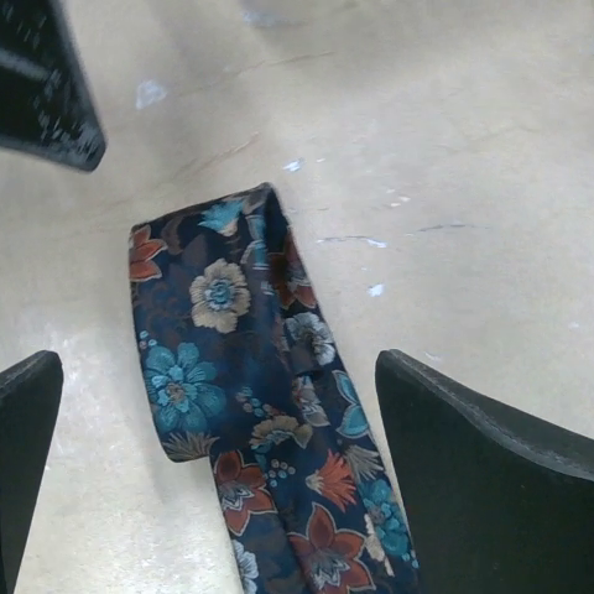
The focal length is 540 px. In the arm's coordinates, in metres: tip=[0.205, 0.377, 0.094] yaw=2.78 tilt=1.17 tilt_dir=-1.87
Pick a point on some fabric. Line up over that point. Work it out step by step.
Fabric: pixel (250, 389)
Where the gripper would land: (231, 376)
Offset right in the image ~ 0.006 m
Offset up in the image ~ -0.004 m
Image right, in the arm's axes = (cos(yaw), sin(yaw)) = (cos(2.78), sin(2.78)) = (-0.935, 0.354)
Image up, in the arm's axes = (-sin(yaw), cos(yaw)) = (-0.354, -0.935)
Move = offset right * image right + offset up * image up = 0.006 * (-0.935, 0.354) + (-0.004) * (-0.354, -0.935) = (-0.004, 0.006) m
Target = tip + move = (0.205, 0.377) + (-0.004, 0.006) = (0.201, 0.383) m
Distance to move = sqrt((-0.004)**2 + 0.006**2) = 0.007 m
Lined up before moving (within 0.02 m)? 0.007 < 0.02, so yes
